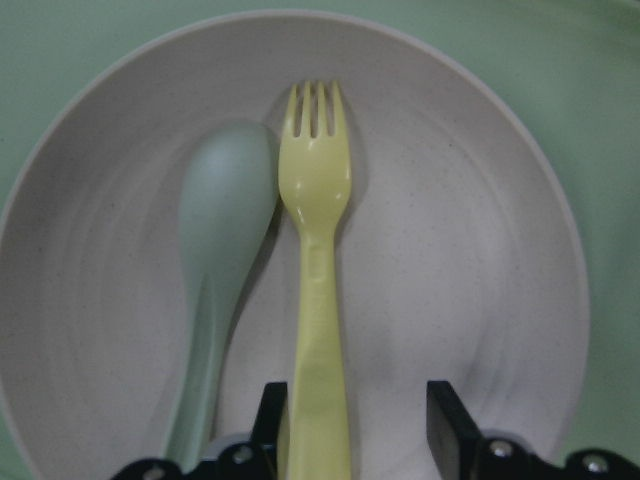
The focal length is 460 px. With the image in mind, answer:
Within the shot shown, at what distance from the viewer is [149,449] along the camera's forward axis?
177 millimetres

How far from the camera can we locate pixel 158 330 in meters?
0.18

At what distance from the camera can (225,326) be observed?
0.18 meters

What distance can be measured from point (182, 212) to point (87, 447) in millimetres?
97

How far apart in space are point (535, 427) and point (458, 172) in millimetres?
96

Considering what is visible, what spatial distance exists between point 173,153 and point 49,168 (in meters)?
0.04

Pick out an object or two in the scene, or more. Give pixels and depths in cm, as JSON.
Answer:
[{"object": "fork", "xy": [319, 250], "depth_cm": 16.9}, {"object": "plate", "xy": [480, 299], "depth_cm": 17.3}]

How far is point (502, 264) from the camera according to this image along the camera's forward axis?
173mm

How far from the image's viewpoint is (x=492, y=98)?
16.0 cm

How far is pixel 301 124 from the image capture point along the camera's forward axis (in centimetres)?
17.1

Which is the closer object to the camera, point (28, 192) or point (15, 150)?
point (28, 192)

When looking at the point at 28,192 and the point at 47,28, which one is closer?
the point at 28,192

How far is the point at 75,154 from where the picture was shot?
16.7 centimetres

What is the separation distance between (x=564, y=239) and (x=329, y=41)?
0.358 feet

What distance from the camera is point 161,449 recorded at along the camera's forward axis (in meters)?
0.17

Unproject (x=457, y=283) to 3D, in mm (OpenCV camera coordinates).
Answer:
(51, 16, 174)

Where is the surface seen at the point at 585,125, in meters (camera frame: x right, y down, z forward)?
(0.099, -0.044, 0.174)
